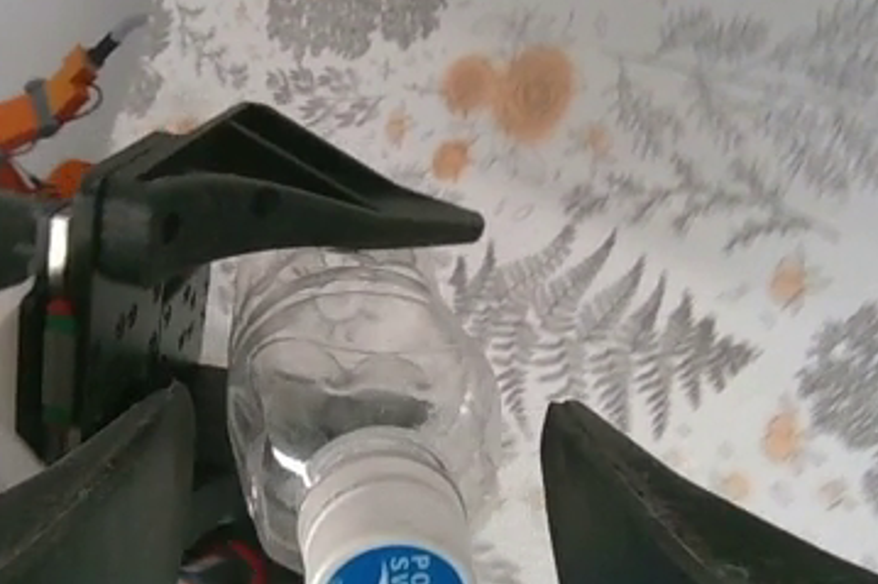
Operator: Estimate the distance between the fingertips and the bottle at (338, 355). Measure in cm. Reply in plain English.
Robot: The gap from the gripper tips to the bottle at (338, 355) is around 5.6 centimetres.
